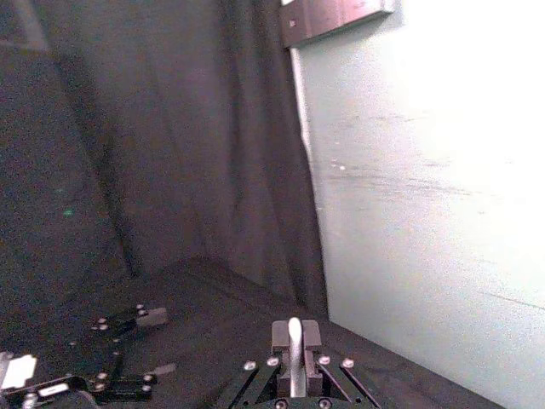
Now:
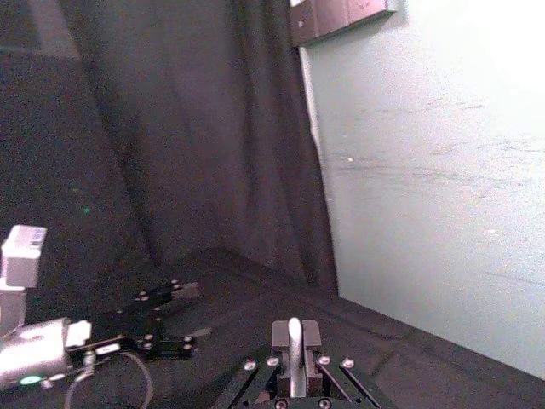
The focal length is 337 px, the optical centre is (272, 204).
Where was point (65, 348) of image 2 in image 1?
[1, 390]
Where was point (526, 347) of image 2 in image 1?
[525, 373]
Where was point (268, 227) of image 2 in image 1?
[255, 237]
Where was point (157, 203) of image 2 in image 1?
[137, 210]
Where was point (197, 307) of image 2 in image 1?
[172, 326]
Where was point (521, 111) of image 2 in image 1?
[525, 122]
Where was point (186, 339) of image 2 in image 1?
[146, 378]
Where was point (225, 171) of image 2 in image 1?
[210, 177]
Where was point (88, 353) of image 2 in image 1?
[30, 395]
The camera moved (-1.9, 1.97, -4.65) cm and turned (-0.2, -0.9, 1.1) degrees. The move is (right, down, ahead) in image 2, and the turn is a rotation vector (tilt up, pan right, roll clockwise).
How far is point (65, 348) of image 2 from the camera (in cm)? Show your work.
Match in image 1: (1, 390)
Lens distortion: small
Corrected for the turn = (1, 390) rotated by (0.2, 0.9, -1.1) degrees = (14, 391)
Shift in x = 14 − 65 = -51 px
Pixels from centre = 14 − 272 = -258 px
Depth = (focal length × move right − pixels from centre × move ahead) ÷ shift = (337 × (-1.9) − (-258) × (-4.65)) ÷ (-51) = (-640.3 − 1199.7) ÷ (-51) = -1840 ÷ (-51) = 36.1 cm
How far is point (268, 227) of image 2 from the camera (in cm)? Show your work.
Match in image 1: (255, 237)
Lens distortion: small
Corrected for the turn = (255, 237) rotated by (0.2, 0.9, -1.1) degrees = (261, 236)
Shift in y = 236 − 227 = 9 px, too small to triangulate
Depth ≈ 96.8 cm
